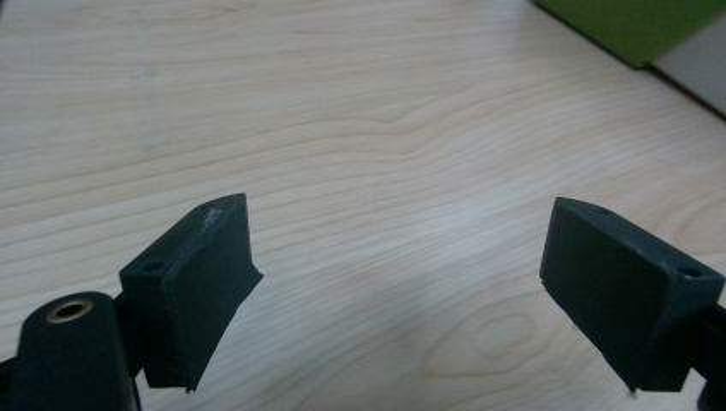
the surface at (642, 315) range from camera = 70 millimetres
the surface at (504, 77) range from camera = 238 millimetres
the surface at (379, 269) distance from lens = 145 millimetres
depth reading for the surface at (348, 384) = 119 millimetres
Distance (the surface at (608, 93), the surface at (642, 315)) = 217 millimetres
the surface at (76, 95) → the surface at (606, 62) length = 336 millimetres
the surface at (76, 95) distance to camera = 198 millimetres
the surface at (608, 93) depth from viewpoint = 236 millimetres
